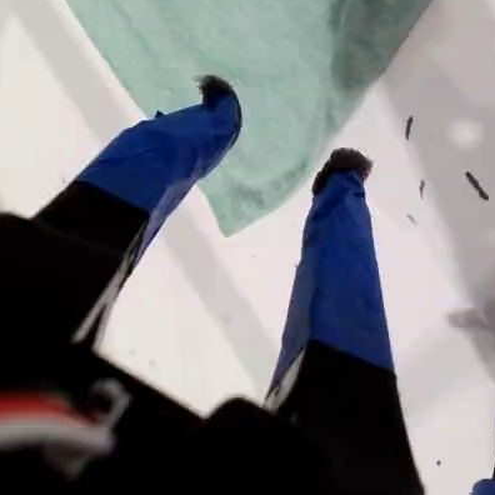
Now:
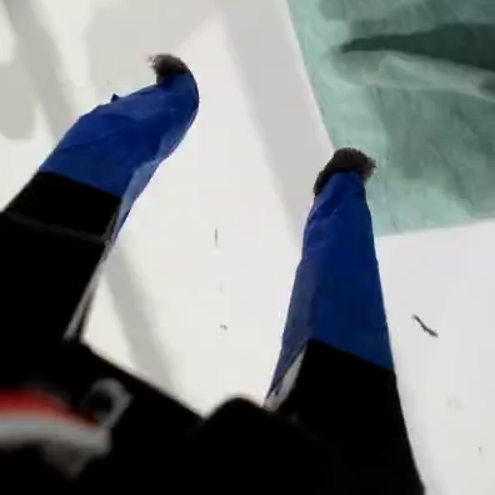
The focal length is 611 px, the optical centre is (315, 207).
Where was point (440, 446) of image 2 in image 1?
[231, 243]
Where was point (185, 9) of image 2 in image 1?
out of view
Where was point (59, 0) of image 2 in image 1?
out of view
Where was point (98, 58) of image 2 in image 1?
out of view
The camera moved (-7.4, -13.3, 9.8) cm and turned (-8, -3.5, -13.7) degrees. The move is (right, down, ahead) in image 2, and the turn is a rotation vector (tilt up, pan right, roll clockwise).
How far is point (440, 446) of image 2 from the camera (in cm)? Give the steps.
Same point in image 1: (231, 243)
Lens distortion: small
With the camera's turn undone = (231, 243) rotated by (8, 3.5, 13.7) degrees = (272, 142)
Parallax in y = 142 - 446 = -304 px
Pixels from centre = 142 - 207 = -65 px
Depth = (focal length * move down - pixels from centre * move ahead) / parallax = (611 * (-13.3) - (-65) * 9.8) / (-304) = (-8126.3 - (-637)) / (-304) = -7489.3 / (-304) = 24.6 cm
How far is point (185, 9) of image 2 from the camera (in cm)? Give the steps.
Same point in image 1: out of view, so can't triangulate
Depth ~ 25.2 cm
